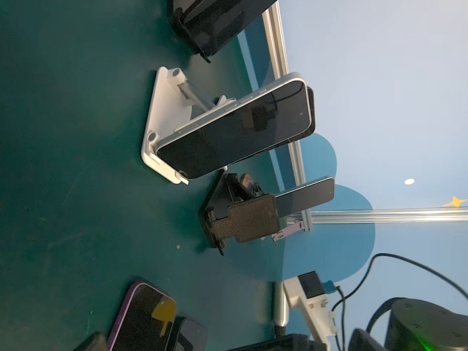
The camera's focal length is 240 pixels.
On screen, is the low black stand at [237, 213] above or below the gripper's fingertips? above
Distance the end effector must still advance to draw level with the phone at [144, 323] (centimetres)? approximately 9.1 centimetres
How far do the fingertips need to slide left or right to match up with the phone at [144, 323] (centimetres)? 7.5 centimetres to the left
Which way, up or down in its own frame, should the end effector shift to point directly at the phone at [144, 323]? down
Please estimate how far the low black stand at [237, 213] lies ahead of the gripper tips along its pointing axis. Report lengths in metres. approximately 0.219 metres
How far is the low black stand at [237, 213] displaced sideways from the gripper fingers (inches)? 0.6 inches to the right
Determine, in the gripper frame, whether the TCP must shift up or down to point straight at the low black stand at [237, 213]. down
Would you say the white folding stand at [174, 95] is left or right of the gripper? left
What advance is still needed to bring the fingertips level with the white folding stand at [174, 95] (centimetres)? approximately 23.1 centimetres
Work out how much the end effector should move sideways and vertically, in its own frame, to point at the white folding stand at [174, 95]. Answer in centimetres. 5.6 centimetres to the left / 6.7 centimetres up
